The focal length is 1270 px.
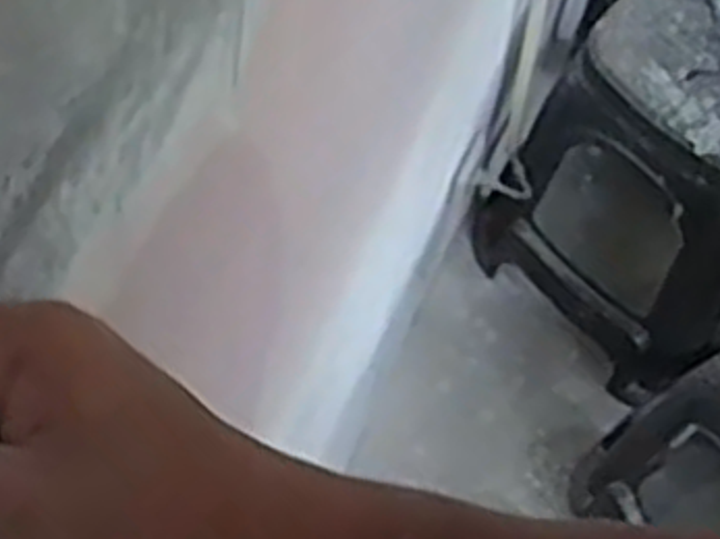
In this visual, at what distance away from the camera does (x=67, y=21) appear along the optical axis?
1.269 feet

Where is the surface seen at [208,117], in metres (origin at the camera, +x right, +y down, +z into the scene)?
(-0.067, -0.067, 0.552)

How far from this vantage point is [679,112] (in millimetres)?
1375

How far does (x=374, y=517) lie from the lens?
37.0 centimetres

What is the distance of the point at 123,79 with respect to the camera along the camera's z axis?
44.9cm

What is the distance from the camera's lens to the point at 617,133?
1.449 m

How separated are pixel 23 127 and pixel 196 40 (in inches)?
4.98

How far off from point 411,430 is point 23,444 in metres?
1.311

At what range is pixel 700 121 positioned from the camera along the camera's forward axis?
54.08 inches

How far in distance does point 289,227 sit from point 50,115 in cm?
40.0

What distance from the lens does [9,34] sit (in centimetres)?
35.4

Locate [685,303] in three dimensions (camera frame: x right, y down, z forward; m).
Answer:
(0.395, 0.040, 1.575)

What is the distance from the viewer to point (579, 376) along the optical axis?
174.7 cm

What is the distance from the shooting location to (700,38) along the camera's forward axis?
4.725 ft

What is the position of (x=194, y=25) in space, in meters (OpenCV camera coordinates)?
(-0.065, -0.096, 0.490)
